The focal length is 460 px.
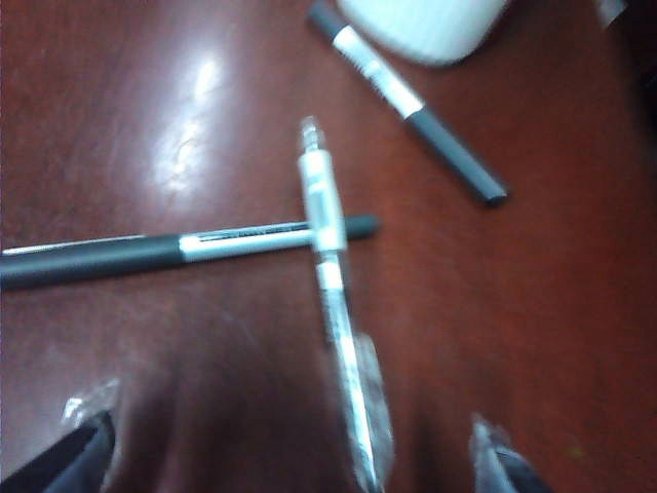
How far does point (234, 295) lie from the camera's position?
6.83 inches

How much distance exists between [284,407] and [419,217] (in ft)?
0.337

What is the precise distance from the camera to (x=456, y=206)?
8.68 inches

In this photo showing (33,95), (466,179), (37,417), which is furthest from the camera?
(466,179)

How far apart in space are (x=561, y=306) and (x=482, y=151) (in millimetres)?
86

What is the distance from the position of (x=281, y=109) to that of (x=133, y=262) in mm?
100

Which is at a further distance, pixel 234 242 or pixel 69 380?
pixel 234 242

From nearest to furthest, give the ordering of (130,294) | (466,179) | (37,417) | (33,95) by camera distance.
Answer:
(37,417) < (130,294) < (33,95) < (466,179)

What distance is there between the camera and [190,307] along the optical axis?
167 millimetres

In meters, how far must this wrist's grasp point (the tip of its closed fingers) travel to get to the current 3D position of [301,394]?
0.051

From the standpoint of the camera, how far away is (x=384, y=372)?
6.93 inches

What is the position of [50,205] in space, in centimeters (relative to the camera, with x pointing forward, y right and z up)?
(17.0, -10.4, 1.6)

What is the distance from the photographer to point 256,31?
233 millimetres

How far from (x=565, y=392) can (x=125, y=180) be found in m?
0.197

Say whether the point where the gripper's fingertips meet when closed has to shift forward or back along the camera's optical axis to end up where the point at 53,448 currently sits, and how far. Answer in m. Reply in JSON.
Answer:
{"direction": "back", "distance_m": 0.019}

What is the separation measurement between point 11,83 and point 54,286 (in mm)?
91

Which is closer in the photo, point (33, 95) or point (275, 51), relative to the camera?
point (33, 95)

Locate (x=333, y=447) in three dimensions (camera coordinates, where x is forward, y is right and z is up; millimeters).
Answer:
(159, -1, -68)

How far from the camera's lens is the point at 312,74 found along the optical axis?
0.231 metres

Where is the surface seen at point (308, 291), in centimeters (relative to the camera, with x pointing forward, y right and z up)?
(18.2, -1.1, -1.7)

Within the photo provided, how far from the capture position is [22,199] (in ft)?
0.551

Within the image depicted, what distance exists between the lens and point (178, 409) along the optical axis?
152 mm

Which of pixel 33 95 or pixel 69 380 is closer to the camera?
pixel 69 380

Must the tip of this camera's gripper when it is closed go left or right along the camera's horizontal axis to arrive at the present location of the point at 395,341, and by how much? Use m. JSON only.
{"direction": "right", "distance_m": 0.034}

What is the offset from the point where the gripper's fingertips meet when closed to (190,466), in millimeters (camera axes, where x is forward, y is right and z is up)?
(32, -35, -24)

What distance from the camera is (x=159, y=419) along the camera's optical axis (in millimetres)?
149

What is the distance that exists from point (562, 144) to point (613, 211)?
0.148 feet
